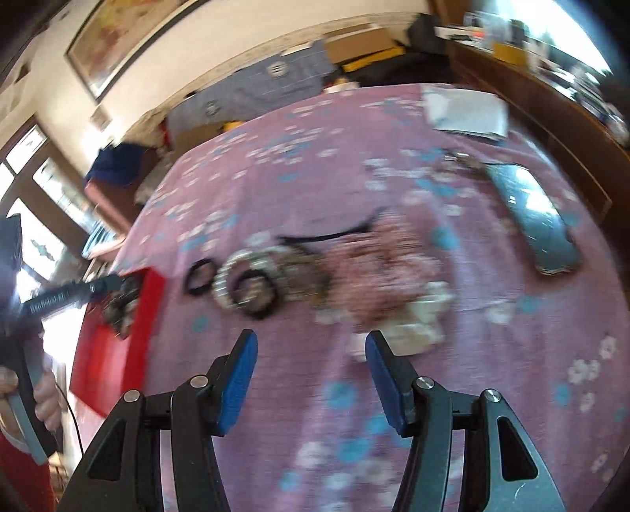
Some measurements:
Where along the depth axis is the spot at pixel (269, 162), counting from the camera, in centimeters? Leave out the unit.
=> 39.0
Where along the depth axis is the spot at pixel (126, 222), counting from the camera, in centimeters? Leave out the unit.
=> 146.1
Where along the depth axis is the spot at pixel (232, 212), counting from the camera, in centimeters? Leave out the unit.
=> 34.5
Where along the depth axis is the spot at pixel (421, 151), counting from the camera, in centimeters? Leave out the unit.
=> 28.1
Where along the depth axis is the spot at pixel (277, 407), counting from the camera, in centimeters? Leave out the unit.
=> 17.7
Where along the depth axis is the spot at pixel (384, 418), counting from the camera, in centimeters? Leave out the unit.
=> 14.7
